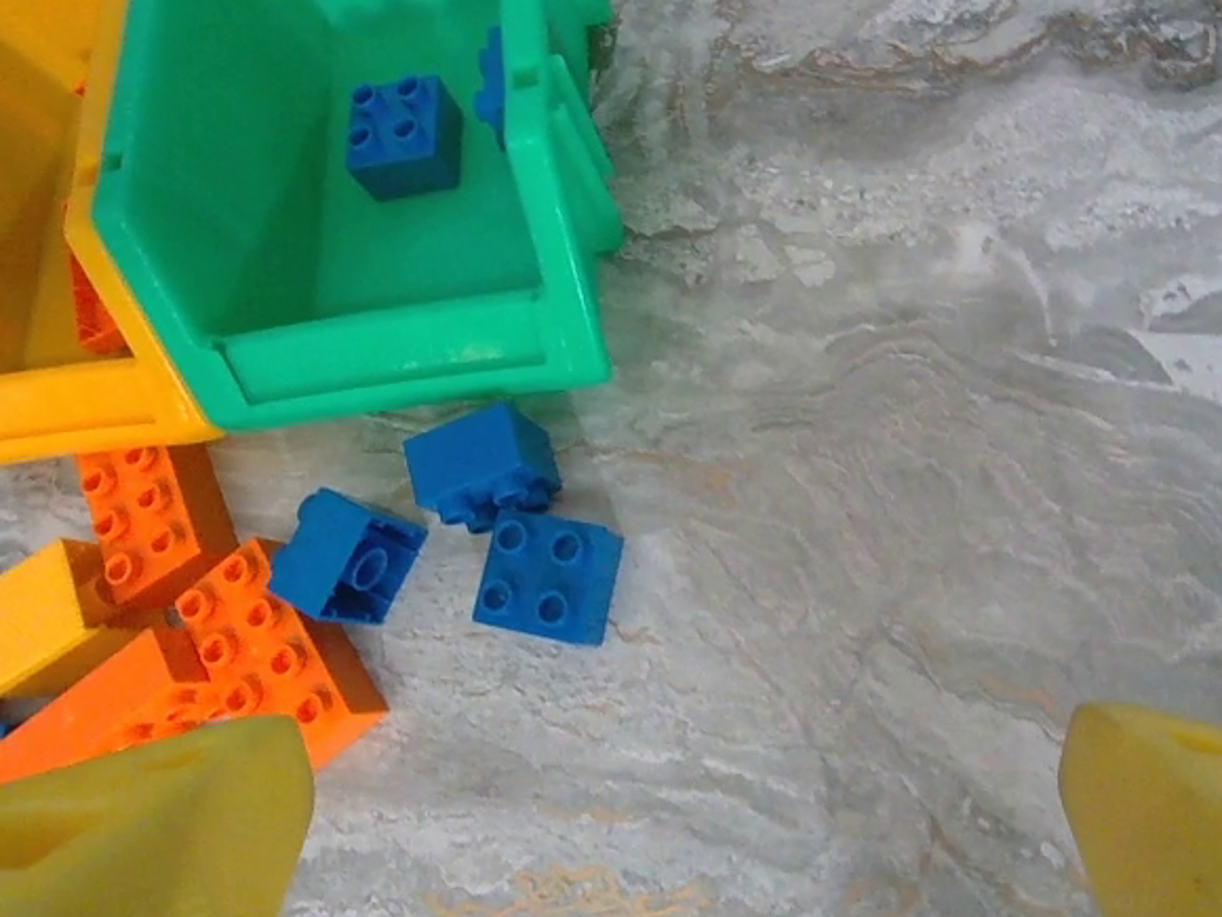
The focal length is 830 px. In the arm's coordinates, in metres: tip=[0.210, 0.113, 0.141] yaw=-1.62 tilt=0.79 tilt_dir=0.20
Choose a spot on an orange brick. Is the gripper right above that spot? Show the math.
Orange brick: pixel (156, 502)
Where the gripper would land: (807, 724)
Error right in the image ≈ -0.189 m
Error up in the image ≈ 0.067 m
Image right, in the arm's axes = (cos(yaw), sin(yaw)) = (cos(-1.62), sin(-1.62)) = (-0.049, -0.999)
Image up, in the arm's axes = (-sin(yaw), cos(yaw)) = (0.999, -0.049)
Move = error right · image right + error up · image up = -0.189 · (-0.049, -0.999) + 0.067 · (0.999, -0.049) = (0.076, 0.186) m
Goal = tip + move = (0.210, 0.113) + (0.076, 0.186) = (0.286, 0.299) m
Distance to move = √(0.076² + 0.186²) = 0.201 m
Lined up (within 0.02 m)? 0.201 ≥ 0.02, so no
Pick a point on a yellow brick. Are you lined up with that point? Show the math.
Yellow brick: pixel (53, 606)
Where the gripper would land: (807, 724)
Error right in the image ≈ -0.210 m
Error up in the image ≈ 0.037 m
Image right, in the arm's axes = (cos(yaw), sin(yaw)) = (cos(-1.62), sin(-1.62)) = (-0.049, -0.999)
Image up, in the arm's axes = (-sin(yaw), cos(yaw)) = (0.999, -0.049)
Move = error right · image right + error up · image up = -0.210 · (-0.049, -0.999) + 0.037 · (0.999, -0.049) = (0.047, 0.208) m
Goal = tip + move = (0.210, 0.113) + (0.047, 0.208) = (0.257, 0.321) m
Distance to move = √(0.047² + 0.208²) = 0.213 m
Lined up (within 0.02 m)? 0.213 ≥ 0.02, so no
